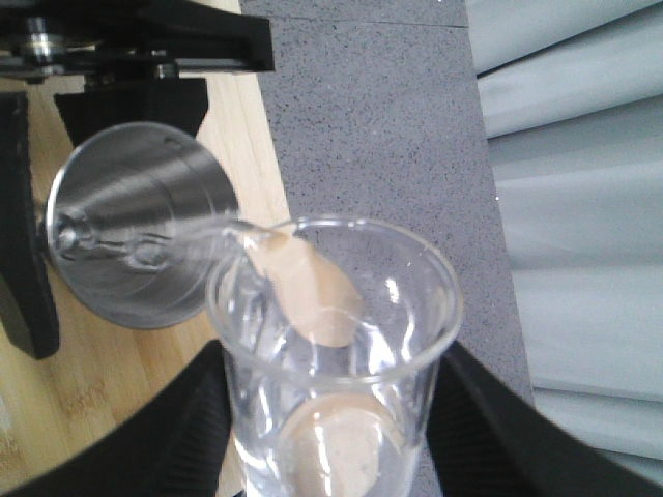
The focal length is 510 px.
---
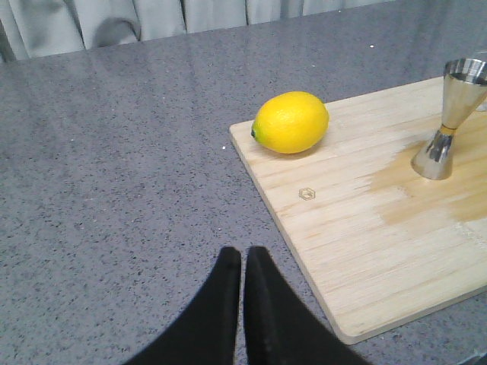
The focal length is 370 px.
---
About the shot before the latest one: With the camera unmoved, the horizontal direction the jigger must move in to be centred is right.
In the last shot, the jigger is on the right.
